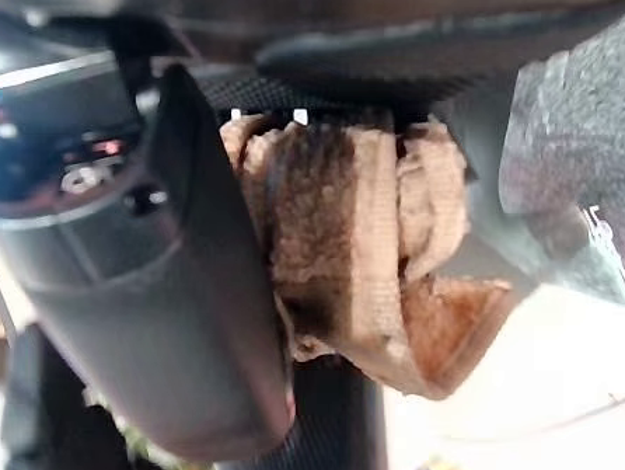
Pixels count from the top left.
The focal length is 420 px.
Operator: Which would the camera see as farther away: the spot at pixel x=301, y=431 or the spot at pixel x=325, y=232?
Robot: spot at pixel x=301, y=431
Operator: Checking: how far is the spot at pixel x=212, y=390 from my camera right now (centimetres)?
Robot: 8
Operator: Distance of the spot at pixel x=278, y=65 from the lens (centimetres)?
Robot: 6
Operator: What's the distance between the spot at pixel x=58, y=317 and the spot at pixel x=278, y=65 (centimetres)?
Robot: 5
Operator: Which of the spot at pixel x=301, y=220 and the spot at pixel x=124, y=319 is at the front, depth-wise?
Robot: spot at pixel x=124, y=319
